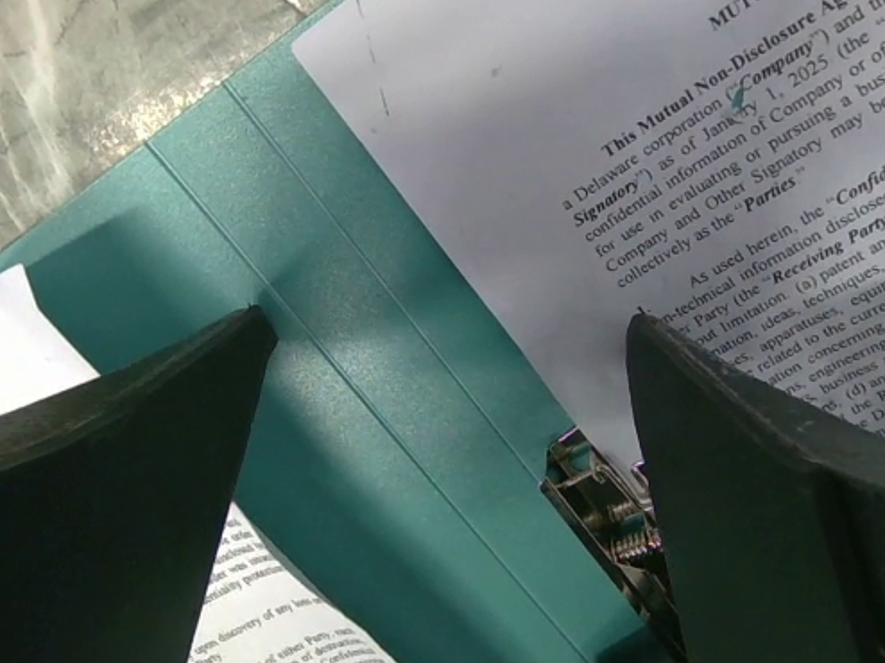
**Question:** Gripper needs to go left or right to reach the metal fastener located at (608,513)?
(1) right
(2) left
**Answer:** 1

**Question:** Where along the depth axis is the metal fastener located at (608,513), counting from the camera?
(1) 670 millimetres
(2) 81 millimetres
(3) 163 millimetres
(4) 331 millimetres
**Answer:** 3

